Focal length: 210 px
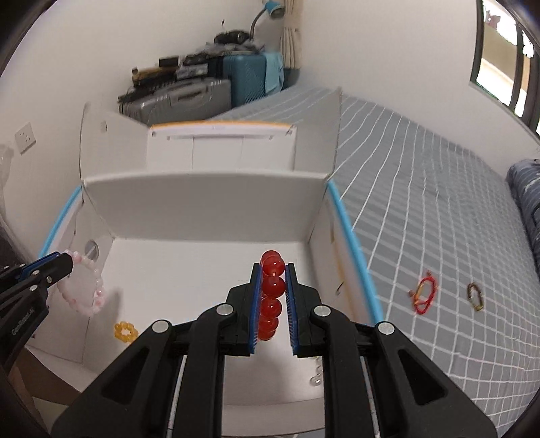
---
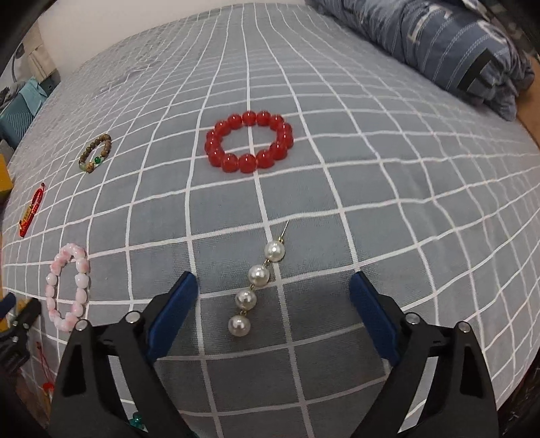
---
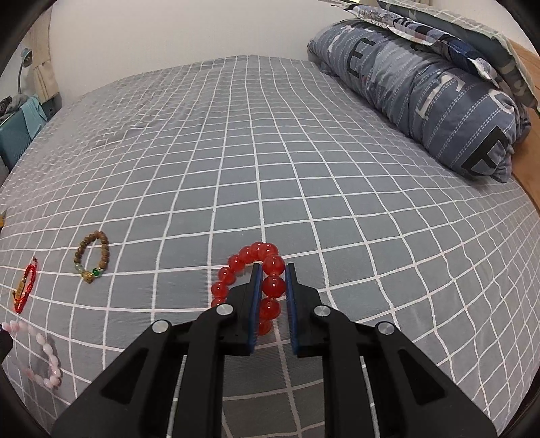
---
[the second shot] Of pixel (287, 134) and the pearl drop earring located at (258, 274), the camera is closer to the pearl drop earring located at (258, 274).
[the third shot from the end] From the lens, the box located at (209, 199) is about 23.9 cm away.
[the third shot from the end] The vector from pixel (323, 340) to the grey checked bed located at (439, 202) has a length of 61.4 cm.
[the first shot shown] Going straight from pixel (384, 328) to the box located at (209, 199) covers 22.4 cm.
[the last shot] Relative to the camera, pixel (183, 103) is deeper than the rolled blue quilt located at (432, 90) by 19.5 cm.
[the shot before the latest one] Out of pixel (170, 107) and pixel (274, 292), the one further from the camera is pixel (170, 107).
